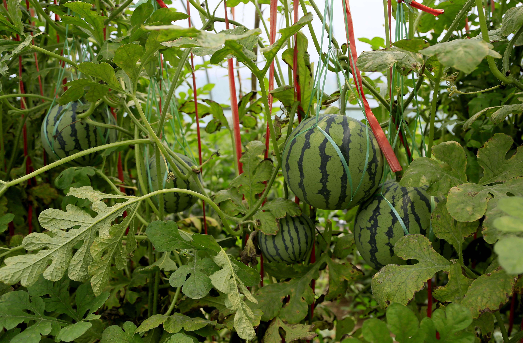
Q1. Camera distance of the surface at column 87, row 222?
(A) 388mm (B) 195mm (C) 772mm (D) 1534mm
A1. (C)

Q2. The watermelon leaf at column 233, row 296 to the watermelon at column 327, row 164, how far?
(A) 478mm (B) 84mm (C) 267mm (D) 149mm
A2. (C)

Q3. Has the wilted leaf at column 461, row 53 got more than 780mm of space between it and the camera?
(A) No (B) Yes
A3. (A)

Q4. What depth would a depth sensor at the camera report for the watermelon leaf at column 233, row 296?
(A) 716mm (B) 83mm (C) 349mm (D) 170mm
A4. (A)

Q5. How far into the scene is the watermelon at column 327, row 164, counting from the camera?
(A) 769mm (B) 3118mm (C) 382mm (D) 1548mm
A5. (A)

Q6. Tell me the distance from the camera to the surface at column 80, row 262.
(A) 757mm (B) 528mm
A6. (A)

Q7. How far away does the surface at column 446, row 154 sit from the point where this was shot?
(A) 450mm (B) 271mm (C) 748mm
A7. (C)

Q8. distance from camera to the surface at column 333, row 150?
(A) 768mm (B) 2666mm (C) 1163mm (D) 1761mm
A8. (A)

